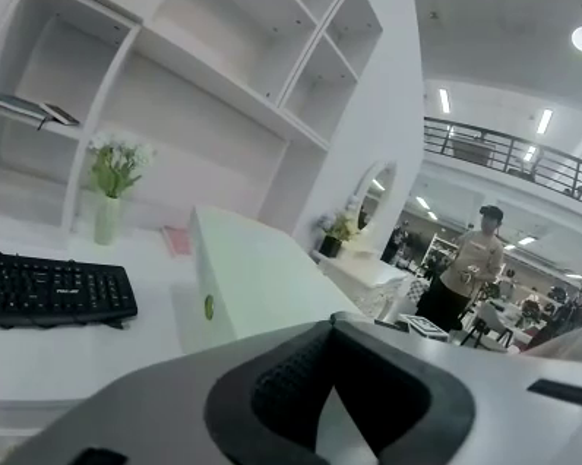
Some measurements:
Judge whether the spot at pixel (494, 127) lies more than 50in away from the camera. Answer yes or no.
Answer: yes
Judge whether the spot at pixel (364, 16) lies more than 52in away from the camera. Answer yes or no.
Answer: no
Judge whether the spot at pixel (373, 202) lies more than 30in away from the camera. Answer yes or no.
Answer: yes
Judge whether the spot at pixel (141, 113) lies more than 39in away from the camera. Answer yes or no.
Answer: no
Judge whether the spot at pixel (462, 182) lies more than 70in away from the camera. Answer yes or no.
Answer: yes
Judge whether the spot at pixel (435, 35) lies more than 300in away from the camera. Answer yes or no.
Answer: no
